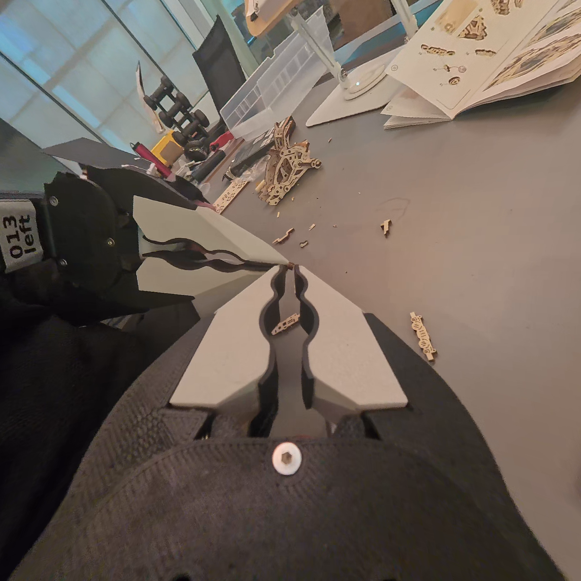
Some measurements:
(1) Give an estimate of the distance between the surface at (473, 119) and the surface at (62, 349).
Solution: Around 44.3 centimetres, point to point.
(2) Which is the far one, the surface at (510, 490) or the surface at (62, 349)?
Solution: The surface at (62, 349) is the farther one.
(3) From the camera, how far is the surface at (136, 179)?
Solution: About 14.7 centimetres.
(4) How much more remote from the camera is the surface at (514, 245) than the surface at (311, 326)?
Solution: About 4.5 centimetres further away.
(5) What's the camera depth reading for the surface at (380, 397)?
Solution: Its depth is about 6.5 centimetres.
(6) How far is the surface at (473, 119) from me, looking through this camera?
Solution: The surface at (473, 119) sits about 22.6 centimetres away.
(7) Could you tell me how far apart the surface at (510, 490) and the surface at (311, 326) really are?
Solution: They're about 10.4 centimetres apart.
